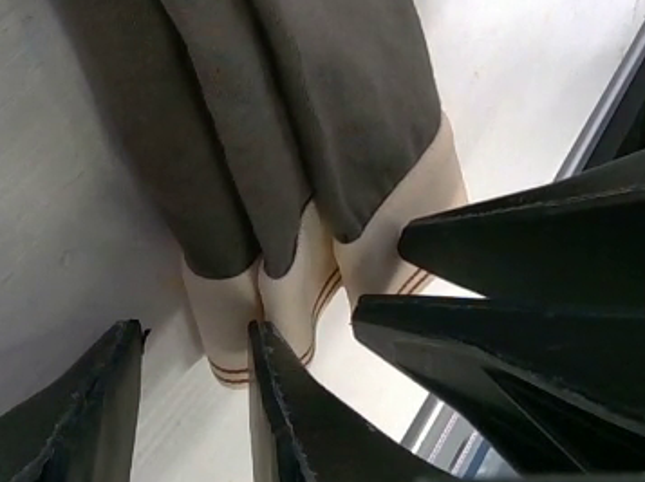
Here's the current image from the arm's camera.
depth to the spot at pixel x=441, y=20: 22.2 cm
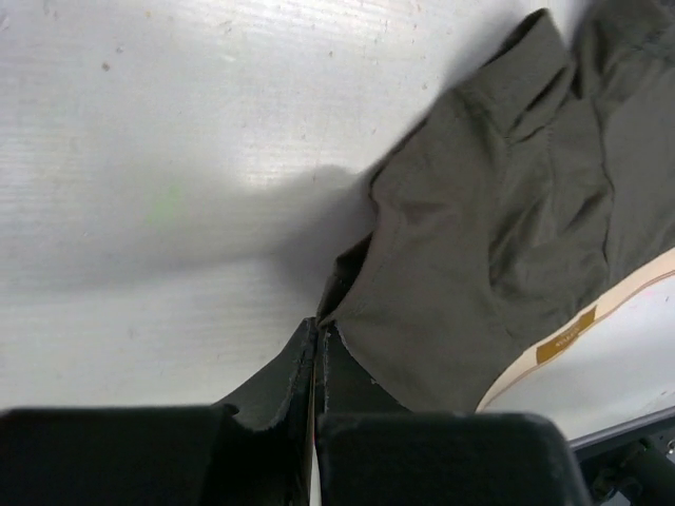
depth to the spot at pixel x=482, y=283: 23.8 cm
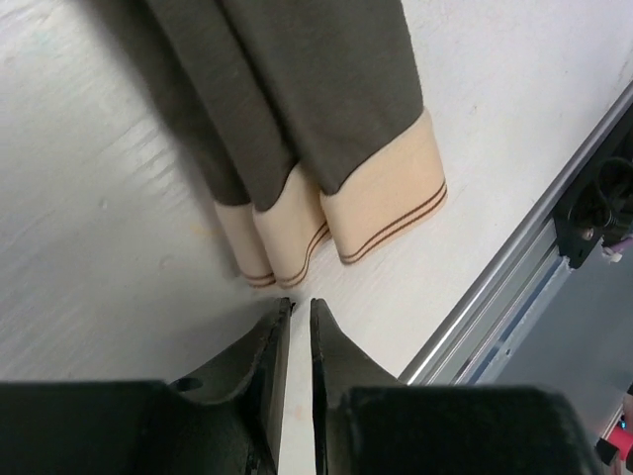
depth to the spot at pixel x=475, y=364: 26.2 cm
